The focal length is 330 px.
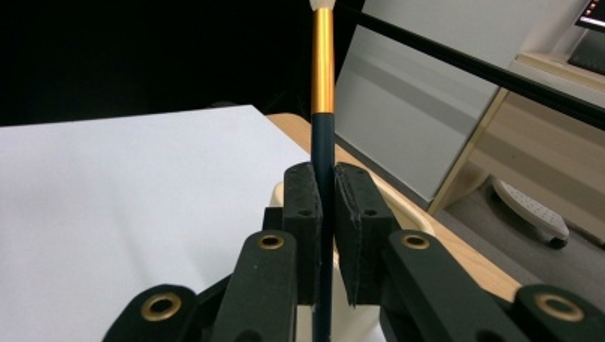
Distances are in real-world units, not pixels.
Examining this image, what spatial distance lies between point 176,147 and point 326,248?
0.339 m

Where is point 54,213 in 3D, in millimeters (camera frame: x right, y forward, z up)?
(-206, 265, -36)

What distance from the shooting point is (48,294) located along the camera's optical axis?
21.3 cm

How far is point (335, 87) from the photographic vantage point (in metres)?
1.724

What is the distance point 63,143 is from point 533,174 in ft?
4.463

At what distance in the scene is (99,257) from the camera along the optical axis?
244 millimetres

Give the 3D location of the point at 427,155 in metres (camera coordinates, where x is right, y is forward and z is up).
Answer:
(0.541, 1.425, 0.068)

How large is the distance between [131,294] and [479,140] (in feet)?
4.387

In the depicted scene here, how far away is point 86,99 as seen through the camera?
0.924 m

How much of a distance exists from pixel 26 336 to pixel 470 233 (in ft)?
5.181

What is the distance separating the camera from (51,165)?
0.309m

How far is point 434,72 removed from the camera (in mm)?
1319

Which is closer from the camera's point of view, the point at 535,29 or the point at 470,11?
the point at 535,29

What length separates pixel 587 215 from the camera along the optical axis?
3.553 feet

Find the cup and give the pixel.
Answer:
(403,212)

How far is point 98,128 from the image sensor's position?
37.8 cm

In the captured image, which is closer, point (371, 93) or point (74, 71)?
point (74, 71)

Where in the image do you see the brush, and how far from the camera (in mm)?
[322, 68], 88 mm

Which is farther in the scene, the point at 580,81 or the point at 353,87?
the point at 353,87
